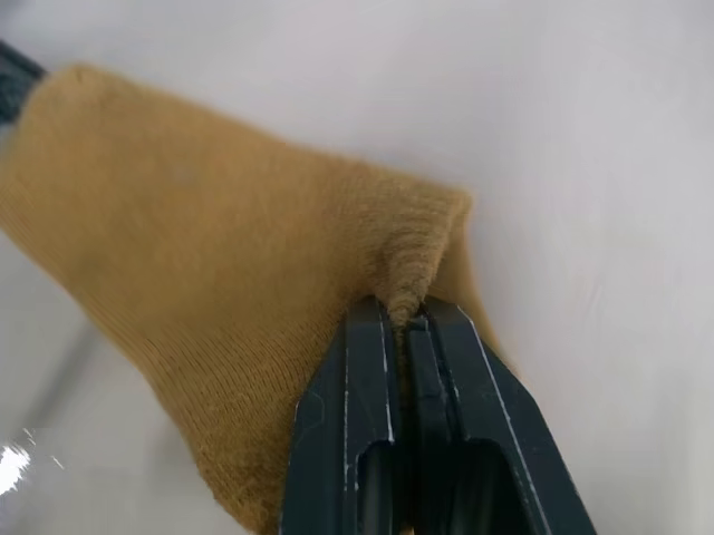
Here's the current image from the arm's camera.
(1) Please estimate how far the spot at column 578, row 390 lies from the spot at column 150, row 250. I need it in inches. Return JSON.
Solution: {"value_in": 4.3}
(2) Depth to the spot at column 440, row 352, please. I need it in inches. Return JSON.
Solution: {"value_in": 2.7}
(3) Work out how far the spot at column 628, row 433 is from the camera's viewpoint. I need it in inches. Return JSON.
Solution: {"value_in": 3.9}
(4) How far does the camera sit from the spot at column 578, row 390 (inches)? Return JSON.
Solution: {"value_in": 4.0}
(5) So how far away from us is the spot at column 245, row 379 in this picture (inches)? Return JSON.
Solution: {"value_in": 3.4}
